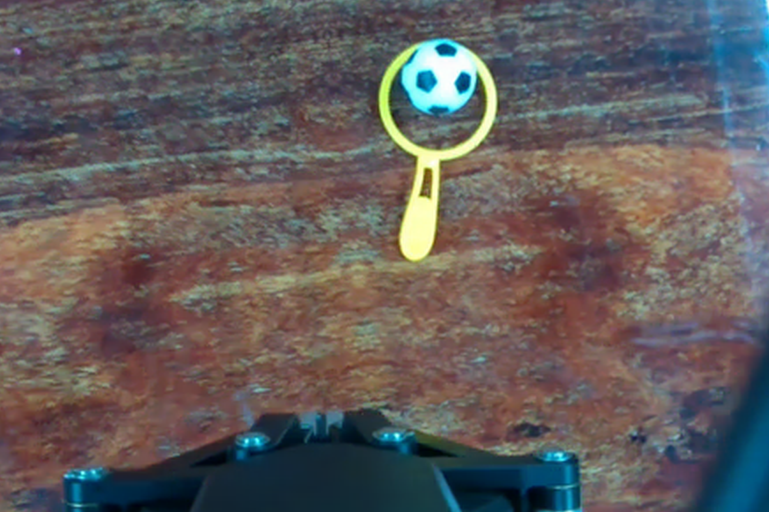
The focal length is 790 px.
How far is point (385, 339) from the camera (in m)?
0.393
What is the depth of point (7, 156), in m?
0.385
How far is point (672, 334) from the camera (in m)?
0.401
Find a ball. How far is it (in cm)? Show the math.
Pixel: (440, 69)
Endpoints: (418, 108), (463, 46)
Span in the image = √((463 − 418)² + (108 − 46)²) = 77 px
Actual span ≈ 3.5 cm
Depth = focal length × actual span / span in the image = 790 × 3.5 / 77 = 35.9 cm
